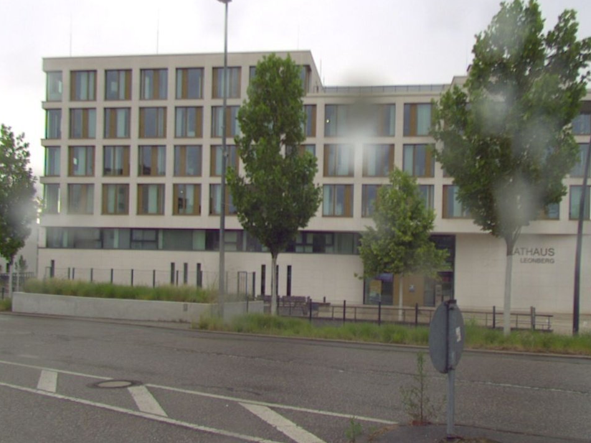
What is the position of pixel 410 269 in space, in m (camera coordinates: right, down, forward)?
(5.23, 2.15, 28.12)

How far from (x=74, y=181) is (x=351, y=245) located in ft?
82.1

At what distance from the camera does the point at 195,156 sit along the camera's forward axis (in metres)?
57.0

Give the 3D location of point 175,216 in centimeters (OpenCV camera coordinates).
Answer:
(-1029, -39, 5382)

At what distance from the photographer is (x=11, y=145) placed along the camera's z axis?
26.2 m

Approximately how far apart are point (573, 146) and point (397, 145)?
123 feet

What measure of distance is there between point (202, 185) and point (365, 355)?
140ft

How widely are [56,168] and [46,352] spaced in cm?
4655

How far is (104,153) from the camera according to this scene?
55.4 meters

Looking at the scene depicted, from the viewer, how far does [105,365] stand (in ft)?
35.5

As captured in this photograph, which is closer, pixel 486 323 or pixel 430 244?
pixel 486 323

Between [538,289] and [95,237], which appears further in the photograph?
[95,237]

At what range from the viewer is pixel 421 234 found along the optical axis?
2909cm

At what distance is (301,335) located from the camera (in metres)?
15.7

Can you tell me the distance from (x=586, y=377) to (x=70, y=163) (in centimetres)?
5294

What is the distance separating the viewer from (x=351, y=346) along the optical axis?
1395 centimetres

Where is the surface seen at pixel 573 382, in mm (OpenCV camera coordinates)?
(3982, 2235, 8761)

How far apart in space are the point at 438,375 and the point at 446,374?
0.43 feet

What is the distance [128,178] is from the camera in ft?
180

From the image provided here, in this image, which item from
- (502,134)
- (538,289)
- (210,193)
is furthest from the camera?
(210,193)

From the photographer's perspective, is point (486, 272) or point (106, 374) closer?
point (106, 374)

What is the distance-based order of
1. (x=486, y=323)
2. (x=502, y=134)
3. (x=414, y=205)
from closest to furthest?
(x=502, y=134), (x=486, y=323), (x=414, y=205)

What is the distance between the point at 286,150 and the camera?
19.0m
